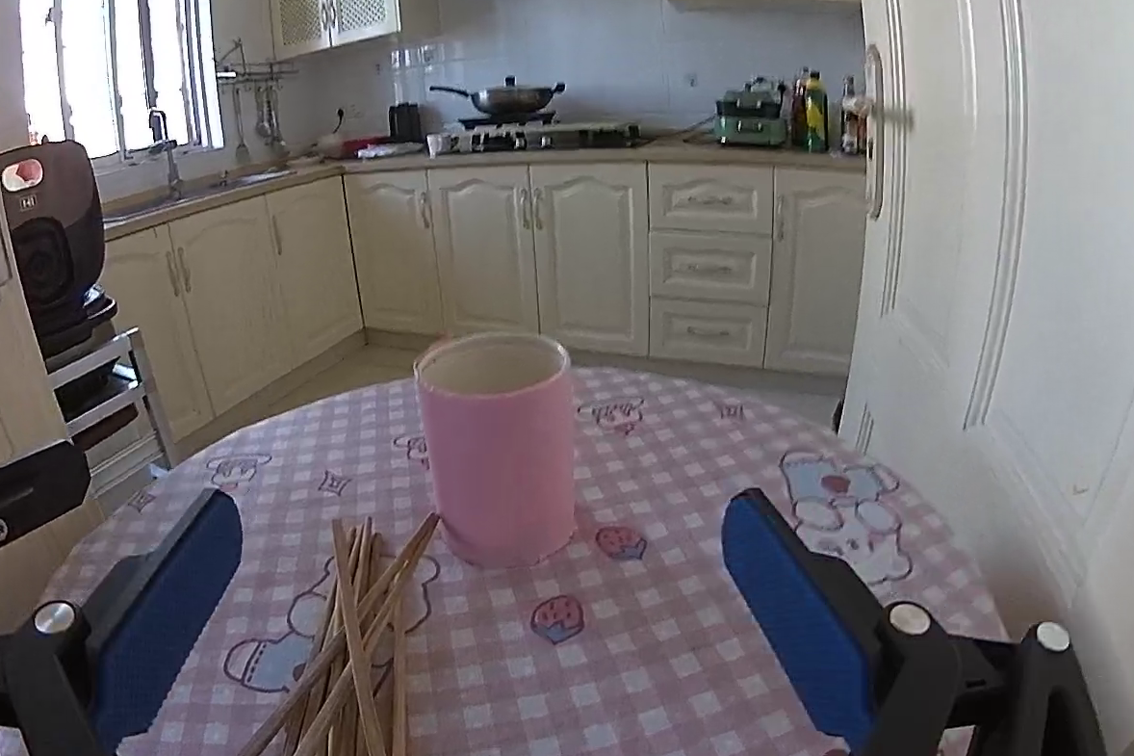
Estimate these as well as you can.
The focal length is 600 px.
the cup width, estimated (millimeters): 76
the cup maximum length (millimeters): 132
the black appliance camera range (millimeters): 724
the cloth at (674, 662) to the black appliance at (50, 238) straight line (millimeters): 936
